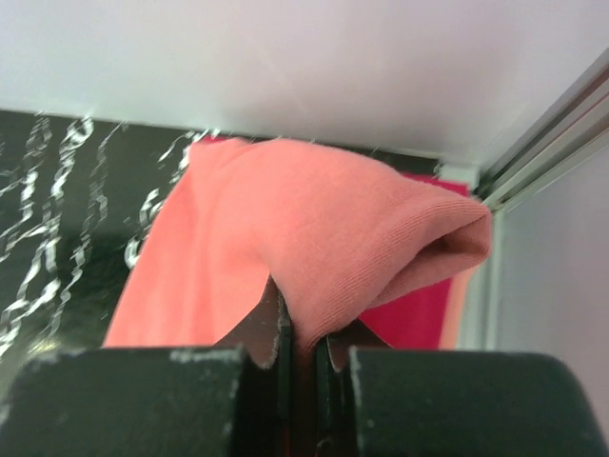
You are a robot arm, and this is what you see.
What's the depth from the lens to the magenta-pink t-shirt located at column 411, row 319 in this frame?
0.254 m

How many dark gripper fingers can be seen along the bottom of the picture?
Two

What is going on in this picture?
A dark gripper is pinching a salmon-pink cloth above a magenta cloth on a black surface with white veins, beside pale walls.

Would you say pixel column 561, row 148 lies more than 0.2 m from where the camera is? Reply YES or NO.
YES

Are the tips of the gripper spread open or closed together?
Closed together

